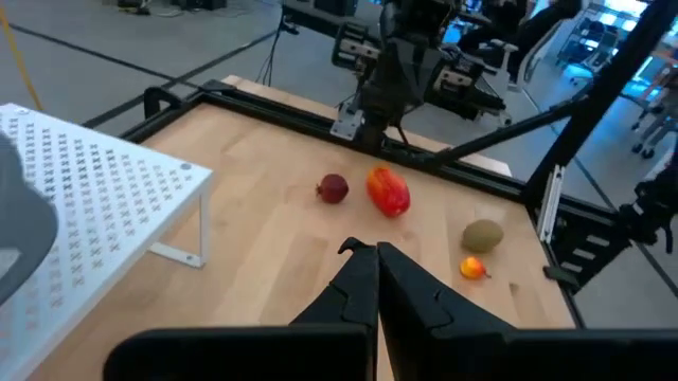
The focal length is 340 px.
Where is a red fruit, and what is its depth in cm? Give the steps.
Location: (333, 188)
Edge pixels: (322, 199), (343, 178)
Size in pixels = √((343 − 322)² + (199 − 178)²) = 30 px
Actual size ≈ 4.8 cm
Distance from the camera = focal length × actual size ÷ size in pixels = 340 × 4.8 ÷ 30 = 54.4 cm
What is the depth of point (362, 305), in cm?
6.6
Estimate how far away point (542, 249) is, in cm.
61.3
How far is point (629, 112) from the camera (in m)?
4.565
